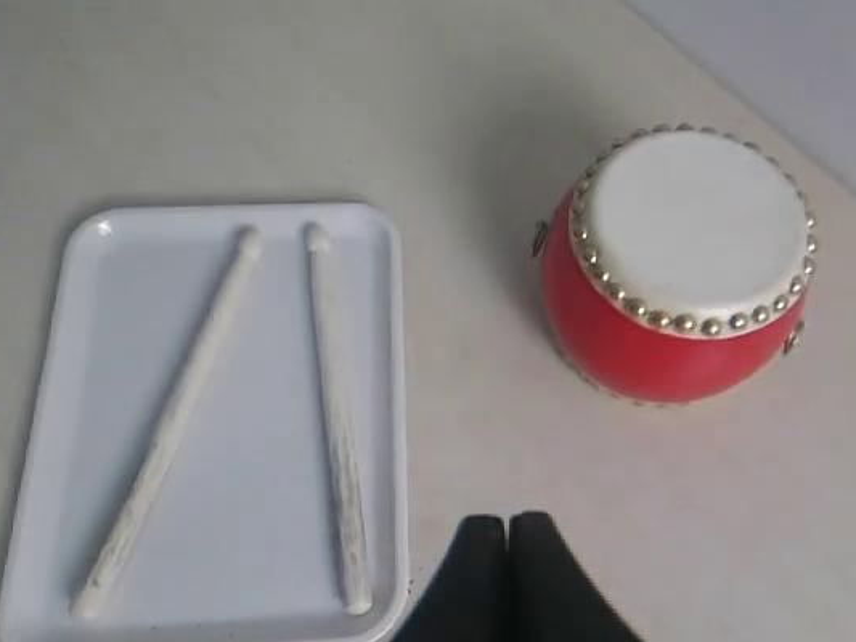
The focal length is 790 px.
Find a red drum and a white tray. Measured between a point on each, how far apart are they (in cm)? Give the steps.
Red drum: at (676, 268), depth ≈ 37.1 cm
White tray: at (230, 578), depth ≈ 40.1 cm
Gap across the image ≈ 26.7 cm
Depth gap = 40.1 − 37.1 = 3.0 cm
Straight-line distance = √(gap across the image² + depth gap²) = √(26.7² + 3.0²) = 26.9 cm
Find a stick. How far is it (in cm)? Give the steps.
Position in the image: (113, 560)
Edges: (83, 616), (260, 233)
Size in pixels = √((260 − 83)² + (616 − 233)²) = 422 px
Physical size ≈ 23.0 cm
Depth = focal length × physical size ÷ size in pixels = 790 × 23.0 ÷ 422 = 43.1 cm
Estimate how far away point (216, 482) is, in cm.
42.1
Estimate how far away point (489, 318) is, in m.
0.48
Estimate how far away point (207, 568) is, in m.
0.40
